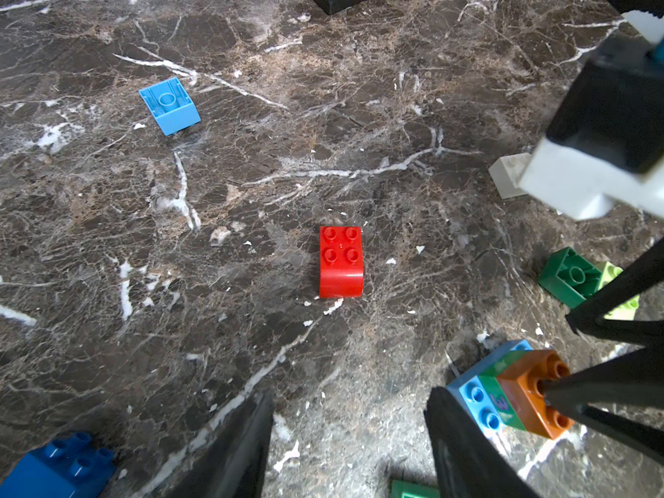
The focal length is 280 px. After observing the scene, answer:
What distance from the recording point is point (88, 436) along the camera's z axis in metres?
0.173

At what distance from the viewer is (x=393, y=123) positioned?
0.275 meters

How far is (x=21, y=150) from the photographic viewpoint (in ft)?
0.761

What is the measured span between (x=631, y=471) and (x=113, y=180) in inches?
17.15

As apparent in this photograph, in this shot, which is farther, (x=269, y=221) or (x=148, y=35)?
(x=148, y=35)

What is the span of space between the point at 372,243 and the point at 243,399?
0.458 feet

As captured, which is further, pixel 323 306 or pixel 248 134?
pixel 248 134

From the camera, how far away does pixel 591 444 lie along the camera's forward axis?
0.194 m

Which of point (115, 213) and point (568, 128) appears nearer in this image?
point (568, 128)

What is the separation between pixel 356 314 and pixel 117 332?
16.3 centimetres

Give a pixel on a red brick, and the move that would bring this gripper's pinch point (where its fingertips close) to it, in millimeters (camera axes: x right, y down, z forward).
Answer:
[341, 260], offset (2, -40, 107)

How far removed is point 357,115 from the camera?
0.899ft

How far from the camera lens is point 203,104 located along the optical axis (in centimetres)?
26.1

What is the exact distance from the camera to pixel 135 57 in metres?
0.273

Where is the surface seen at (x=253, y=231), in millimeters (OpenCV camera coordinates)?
(-62, -14, 226)

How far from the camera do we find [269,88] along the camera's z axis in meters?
0.275

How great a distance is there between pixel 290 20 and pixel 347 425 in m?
0.373

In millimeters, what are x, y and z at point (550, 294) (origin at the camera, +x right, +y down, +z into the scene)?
(187, 36, 229)
